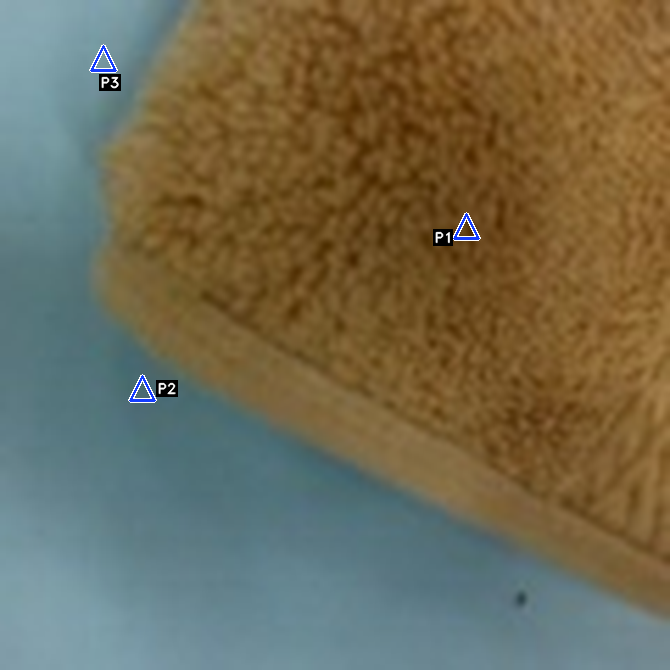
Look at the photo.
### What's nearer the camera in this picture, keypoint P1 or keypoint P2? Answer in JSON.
{"value": "keypoint P1"}

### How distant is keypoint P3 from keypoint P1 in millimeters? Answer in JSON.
{"value_mm": 50}

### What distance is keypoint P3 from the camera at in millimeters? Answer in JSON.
{"value_mm": 103}

